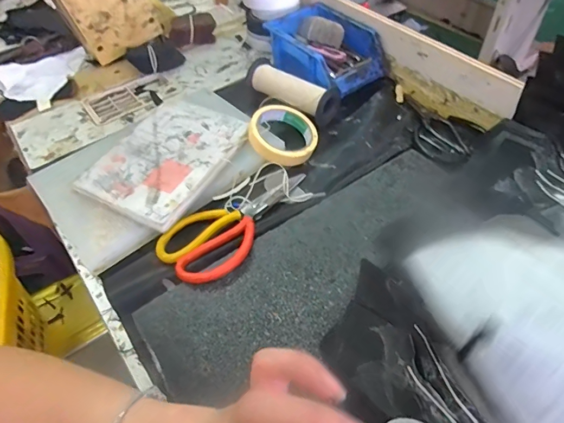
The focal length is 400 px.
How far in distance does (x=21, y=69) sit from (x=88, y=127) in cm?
22.1

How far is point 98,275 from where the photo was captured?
0.464 metres

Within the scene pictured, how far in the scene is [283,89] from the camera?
64.8cm

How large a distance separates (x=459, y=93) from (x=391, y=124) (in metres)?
0.102

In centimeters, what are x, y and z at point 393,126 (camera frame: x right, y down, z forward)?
(16.8, -12.7, 60.0)

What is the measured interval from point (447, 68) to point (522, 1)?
4.757 ft

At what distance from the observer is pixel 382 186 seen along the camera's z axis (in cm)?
50.1

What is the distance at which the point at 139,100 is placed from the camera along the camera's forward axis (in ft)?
2.241

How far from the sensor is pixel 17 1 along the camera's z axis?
41.28 inches

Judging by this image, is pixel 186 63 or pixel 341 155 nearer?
pixel 341 155

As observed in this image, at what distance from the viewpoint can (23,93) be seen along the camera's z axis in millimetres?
729

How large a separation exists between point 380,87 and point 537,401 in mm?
567

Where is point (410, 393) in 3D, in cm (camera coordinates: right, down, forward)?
(9.5, 13.5, 29.6)

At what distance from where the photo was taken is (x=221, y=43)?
0.803 metres

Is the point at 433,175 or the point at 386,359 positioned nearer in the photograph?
the point at 386,359

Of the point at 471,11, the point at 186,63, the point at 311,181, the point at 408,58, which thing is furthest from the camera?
the point at 471,11

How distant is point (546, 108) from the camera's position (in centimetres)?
47.4

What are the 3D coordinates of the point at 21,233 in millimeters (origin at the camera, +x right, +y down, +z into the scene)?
(-818, 69, 1260)

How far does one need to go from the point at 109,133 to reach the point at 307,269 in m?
0.394

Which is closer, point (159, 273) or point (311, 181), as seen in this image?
point (159, 273)

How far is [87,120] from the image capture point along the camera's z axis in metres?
0.652

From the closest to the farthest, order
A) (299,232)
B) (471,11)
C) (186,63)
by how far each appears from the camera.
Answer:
(299,232), (186,63), (471,11)

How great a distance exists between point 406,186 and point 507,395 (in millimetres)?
356
